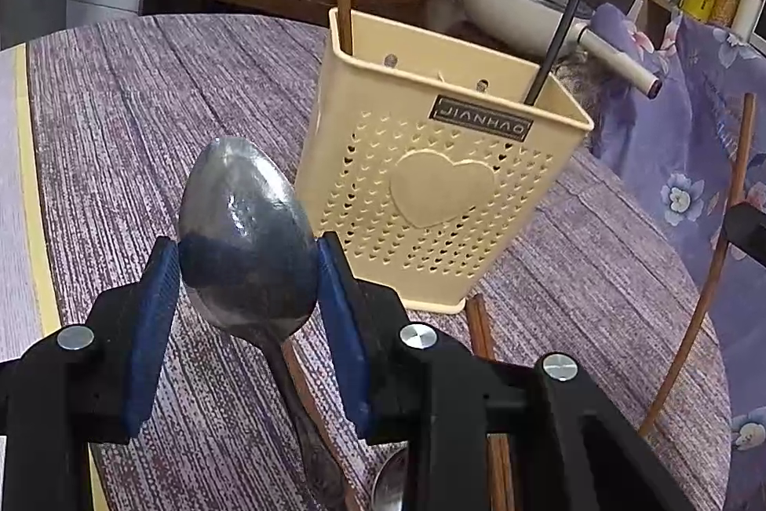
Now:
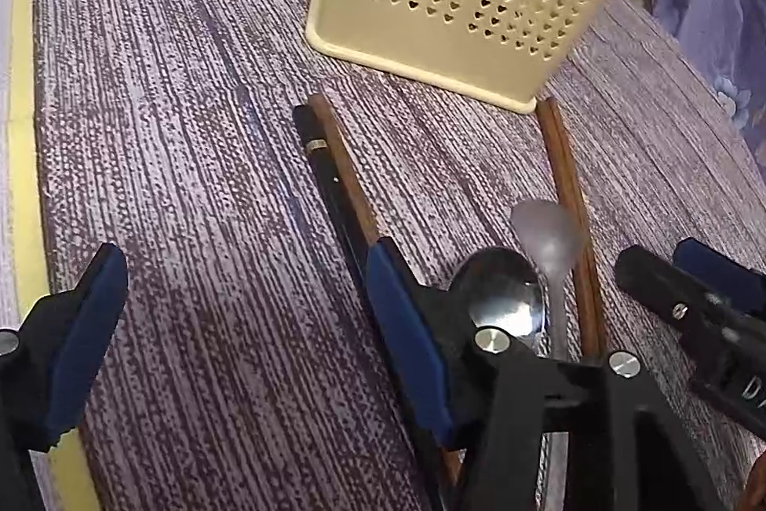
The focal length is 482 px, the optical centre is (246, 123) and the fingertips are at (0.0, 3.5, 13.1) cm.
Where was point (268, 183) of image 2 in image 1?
[249, 408]
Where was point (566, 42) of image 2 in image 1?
[487, 260]
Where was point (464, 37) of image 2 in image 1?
[400, 270]
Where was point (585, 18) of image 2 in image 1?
[502, 245]
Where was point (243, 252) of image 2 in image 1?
[234, 460]
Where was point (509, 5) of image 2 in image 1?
[437, 247]
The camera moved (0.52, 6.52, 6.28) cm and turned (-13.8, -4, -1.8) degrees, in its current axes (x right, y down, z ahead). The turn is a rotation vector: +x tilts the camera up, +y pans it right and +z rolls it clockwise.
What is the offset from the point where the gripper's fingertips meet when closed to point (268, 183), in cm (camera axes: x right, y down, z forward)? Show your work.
Same point in image 1: (249, 408)
Lens distortion: too large to triangulate
Depth by eye ≈ 17.1 cm
Right of the camera = (x − centre x) × depth ÷ focal length = (268 − 246) × 17.1 ÷ 482 = 0.8 cm
Down from the camera = (y − centre y) × depth ÷ focal length = (183 − 123) × 17.1 ÷ 482 = 2.1 cm
From the fingertips = (right, down, depth) − fingertips = (0.8, 2.1, 17.1) − (0.0, 3.5, 13.1) = (0.8, -1.4, 4.0) cm
Is that point where the fingertips would close? no
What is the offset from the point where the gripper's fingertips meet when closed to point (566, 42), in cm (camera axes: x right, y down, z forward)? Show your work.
Same point in image 1: (487, 260)
Lens distortion: too large to triangulate
Depth by eye ≈ 19.2 cm
Right of the camera ≈ 15.3 cm
Down from the camera ≈ -3.9 cm
From the fingertips = (right, down, depth) − fingertips = (15.3, -3.9, 19.2) − (0.0, 3.5, 13.1) = (15.3, -7.4, 6.1) cm
Is that point where the fingertips would close? no
